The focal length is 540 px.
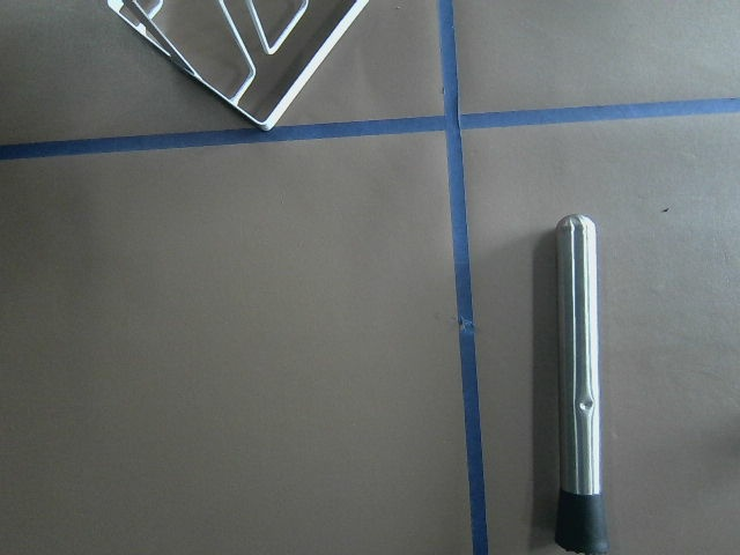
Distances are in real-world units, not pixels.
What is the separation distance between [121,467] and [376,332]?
0.622 feet

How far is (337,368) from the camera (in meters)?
0.354

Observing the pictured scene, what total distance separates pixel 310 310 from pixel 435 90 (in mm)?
168

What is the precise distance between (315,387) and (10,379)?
0.660 ft

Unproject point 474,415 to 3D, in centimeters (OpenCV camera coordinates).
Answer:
(6.8, 8.9, 35.4)

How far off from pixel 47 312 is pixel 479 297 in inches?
11.23

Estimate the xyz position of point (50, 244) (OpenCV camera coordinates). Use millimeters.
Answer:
(-212, -24, 356)

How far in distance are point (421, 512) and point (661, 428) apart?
0.550 ft

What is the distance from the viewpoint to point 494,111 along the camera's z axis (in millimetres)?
357

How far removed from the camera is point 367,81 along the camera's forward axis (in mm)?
357

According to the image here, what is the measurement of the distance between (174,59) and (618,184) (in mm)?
305

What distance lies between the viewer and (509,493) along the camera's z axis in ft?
1.157

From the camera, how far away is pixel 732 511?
352mm

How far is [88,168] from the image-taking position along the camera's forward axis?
0.356 metres

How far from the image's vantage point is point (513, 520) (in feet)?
1.156

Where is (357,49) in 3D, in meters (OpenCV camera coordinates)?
(-0.008, -0.154, 0.358)

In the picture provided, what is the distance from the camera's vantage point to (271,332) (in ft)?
1.164

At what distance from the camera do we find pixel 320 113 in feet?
1.171
